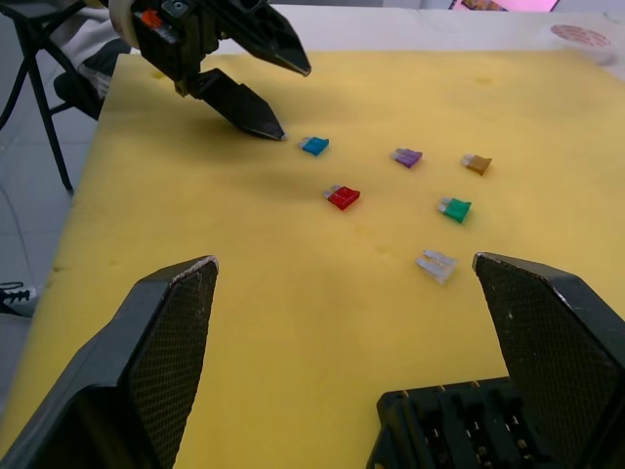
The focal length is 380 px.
Question: What depth would a depth sensor at the camera report for pixel (361, 230)?
A: 22 cm
B: 11 cm
C: 44 cm
D: 5 cm
Answer: A

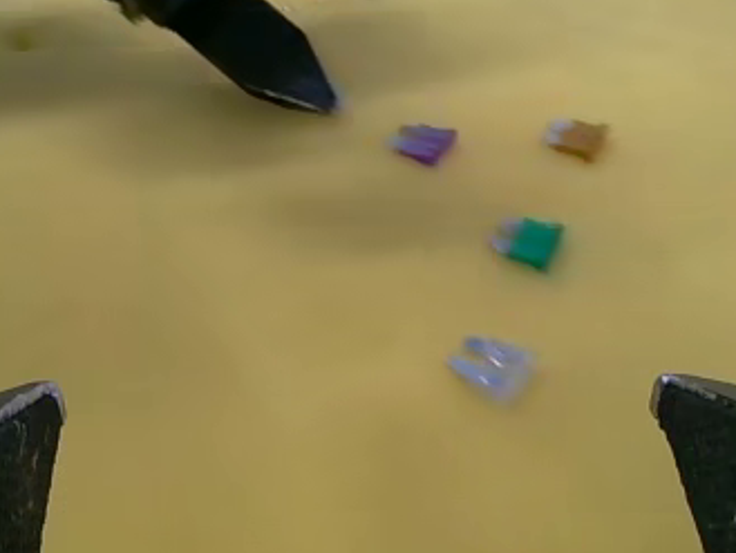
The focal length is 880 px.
Question: What depth would a depth sensor at the camera report for pixel (426, 390)?
A: 22 cm
B: 47 cm
Answer: A

